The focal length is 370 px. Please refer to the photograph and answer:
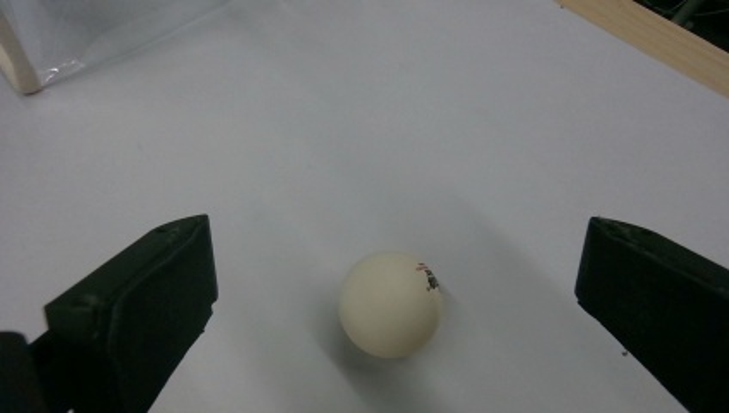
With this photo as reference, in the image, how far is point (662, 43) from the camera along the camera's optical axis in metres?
0.29

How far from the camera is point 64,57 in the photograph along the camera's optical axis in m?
0.22

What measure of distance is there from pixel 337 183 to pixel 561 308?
0.392 ft

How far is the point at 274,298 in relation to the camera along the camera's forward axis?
0.16 metres

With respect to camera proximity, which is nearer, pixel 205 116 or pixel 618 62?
pixel 205 116

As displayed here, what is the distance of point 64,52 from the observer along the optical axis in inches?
8.90

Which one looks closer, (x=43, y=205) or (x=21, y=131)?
(x=43, y=205)

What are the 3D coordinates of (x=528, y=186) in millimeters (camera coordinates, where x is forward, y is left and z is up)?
(197, -87, 11)

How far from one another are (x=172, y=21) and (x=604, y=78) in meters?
0.29

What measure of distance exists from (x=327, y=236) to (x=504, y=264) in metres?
0.08

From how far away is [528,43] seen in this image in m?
0.25

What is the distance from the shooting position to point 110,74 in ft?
0.72

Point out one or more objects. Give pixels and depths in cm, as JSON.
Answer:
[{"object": "white ball", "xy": [391, 305], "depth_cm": 12.9}, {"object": "white table", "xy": [482, 129], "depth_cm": 21.3}]

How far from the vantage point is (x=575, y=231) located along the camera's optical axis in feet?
0.61

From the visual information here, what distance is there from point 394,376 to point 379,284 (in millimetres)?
45

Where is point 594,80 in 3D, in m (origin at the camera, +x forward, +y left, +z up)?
(0.239, -0.149, 0.082)

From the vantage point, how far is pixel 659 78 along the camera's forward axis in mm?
242

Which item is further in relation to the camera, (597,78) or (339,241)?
(597,78)
